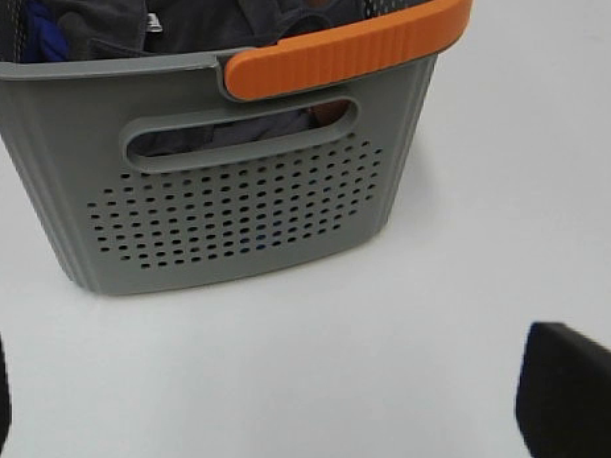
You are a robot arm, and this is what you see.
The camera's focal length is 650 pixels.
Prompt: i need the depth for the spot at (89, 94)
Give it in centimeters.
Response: 28

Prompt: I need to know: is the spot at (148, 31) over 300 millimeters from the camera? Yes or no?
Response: Yes.

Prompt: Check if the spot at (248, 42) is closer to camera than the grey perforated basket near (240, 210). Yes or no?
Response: No.

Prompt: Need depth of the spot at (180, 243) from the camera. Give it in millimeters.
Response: 380

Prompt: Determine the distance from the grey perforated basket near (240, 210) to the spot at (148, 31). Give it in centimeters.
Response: 22

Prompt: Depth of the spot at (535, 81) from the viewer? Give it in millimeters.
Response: 586

